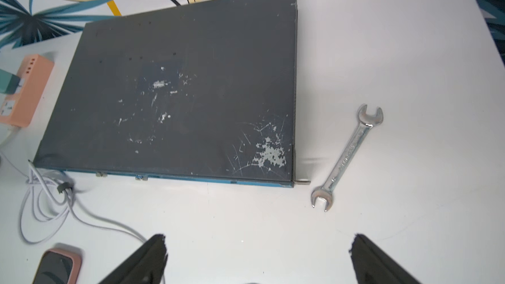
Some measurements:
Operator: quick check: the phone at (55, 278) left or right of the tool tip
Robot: Left.
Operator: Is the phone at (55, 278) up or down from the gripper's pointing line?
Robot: Down.
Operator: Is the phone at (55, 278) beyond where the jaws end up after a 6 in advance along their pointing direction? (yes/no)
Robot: No.
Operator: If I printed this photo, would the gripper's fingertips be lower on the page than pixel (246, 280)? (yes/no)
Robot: No.
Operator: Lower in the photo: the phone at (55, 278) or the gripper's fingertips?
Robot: The phone at (55, 278).
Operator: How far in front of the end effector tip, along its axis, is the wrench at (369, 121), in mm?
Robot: 176 mm.
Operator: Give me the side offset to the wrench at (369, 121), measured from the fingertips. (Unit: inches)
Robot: Right 5.8 in.
